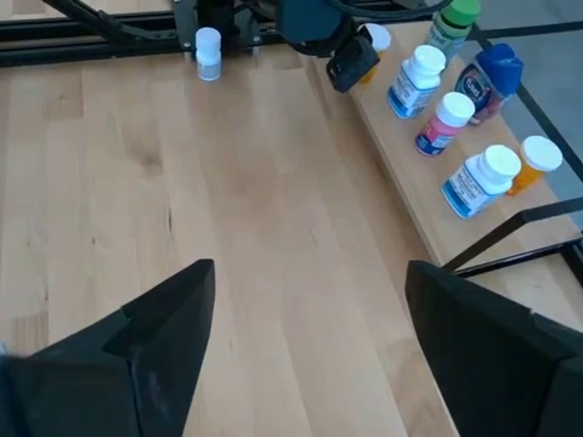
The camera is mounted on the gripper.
Compute the depth of point (486, 141) in camera coordinates. In mm, please. Number only. Answer: 546
What's nearer the camera in this picture, point (243, 336) or point (562, 331)? Answer: point (562, 331)
Which is the more faraway one, point (210, 180) or point (326, 380)? Answer: point (210, 180)
Please tell me the depth of point (463, 355) as seen from the camera. In mm, please. Number only. Answer: 82
What's the depth to point (440, 181) (mm)? Number only. Answer: 502
Based on this photo, what's the distance between point (326, 380) and point (562, 331) (mm)? Number only. Answer: 372
